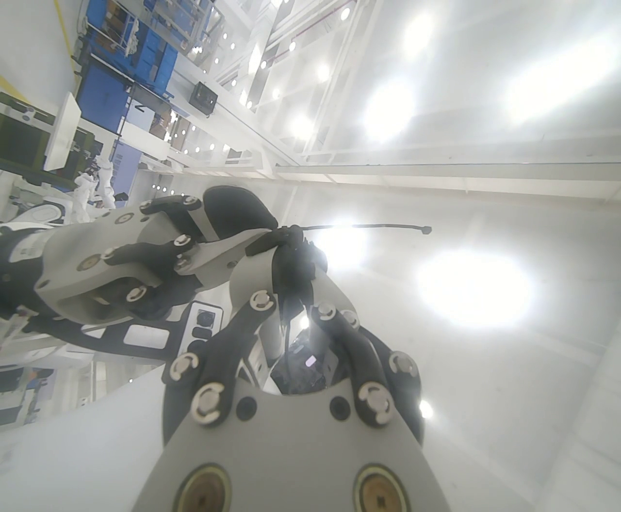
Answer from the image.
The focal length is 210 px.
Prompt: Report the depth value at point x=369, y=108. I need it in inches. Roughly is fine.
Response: 128 inches

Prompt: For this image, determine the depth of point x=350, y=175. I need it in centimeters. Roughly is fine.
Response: 259 centimeters

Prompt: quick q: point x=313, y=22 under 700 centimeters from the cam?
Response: yes

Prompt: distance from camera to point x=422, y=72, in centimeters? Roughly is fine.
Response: 291 centimeters

